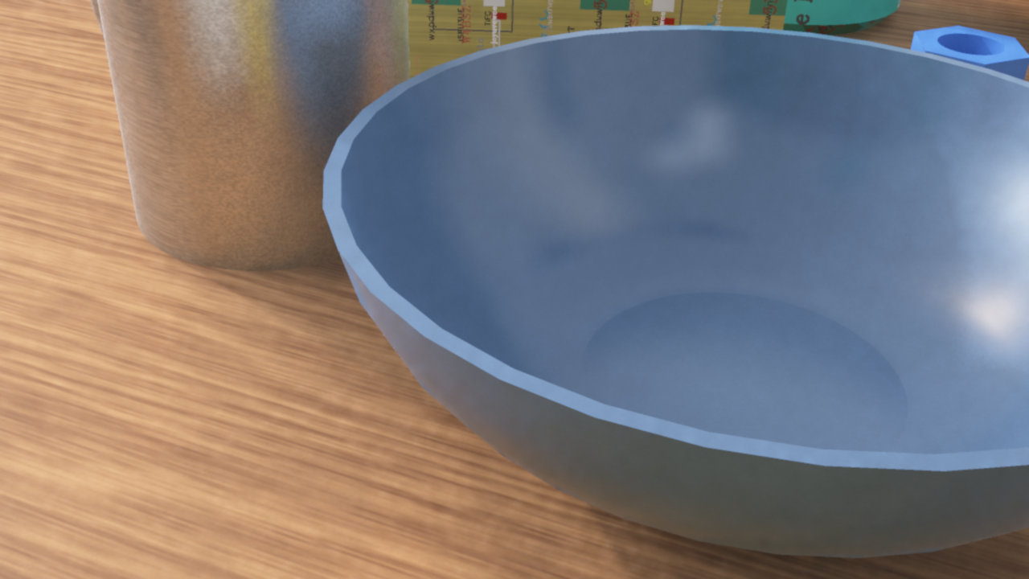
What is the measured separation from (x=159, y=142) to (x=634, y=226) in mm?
109

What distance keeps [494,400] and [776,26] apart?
223 mm

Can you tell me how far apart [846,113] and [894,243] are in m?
0.03

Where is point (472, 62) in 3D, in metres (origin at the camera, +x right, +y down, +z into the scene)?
(-0.009, -0.049, 0.239)

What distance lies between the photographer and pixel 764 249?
256 mm

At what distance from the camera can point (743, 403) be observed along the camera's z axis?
21.2 centimetres

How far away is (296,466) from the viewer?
7.88 inches

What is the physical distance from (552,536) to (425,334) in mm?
55

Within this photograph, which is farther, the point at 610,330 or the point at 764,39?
the point at 764,39

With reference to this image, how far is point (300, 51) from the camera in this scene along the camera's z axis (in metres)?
0.23

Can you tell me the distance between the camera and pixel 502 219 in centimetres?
24.2

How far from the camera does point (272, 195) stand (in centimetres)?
24.8

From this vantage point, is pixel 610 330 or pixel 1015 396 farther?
pixel 610 330

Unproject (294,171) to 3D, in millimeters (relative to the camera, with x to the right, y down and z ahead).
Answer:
(-49, -26, 246)

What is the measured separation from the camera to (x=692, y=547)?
0.18m

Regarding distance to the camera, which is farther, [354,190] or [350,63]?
[350,63]

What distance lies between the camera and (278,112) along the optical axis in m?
0.24
